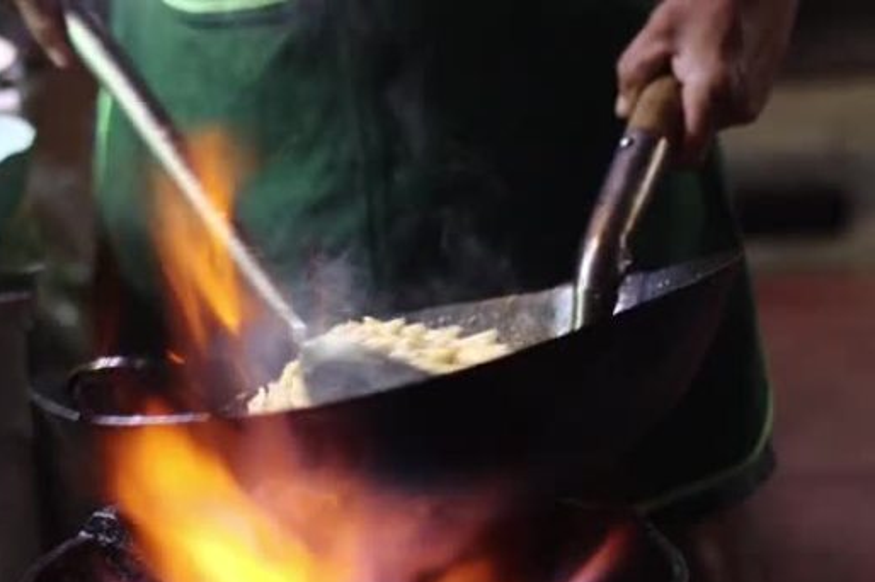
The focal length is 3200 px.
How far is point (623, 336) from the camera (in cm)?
172.5
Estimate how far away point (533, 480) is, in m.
1.77
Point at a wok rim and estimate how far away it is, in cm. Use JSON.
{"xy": [75, 414], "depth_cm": 177.0}
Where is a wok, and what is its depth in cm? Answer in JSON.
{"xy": [472, 405], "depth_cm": 170.1}
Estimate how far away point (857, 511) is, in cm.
305.6
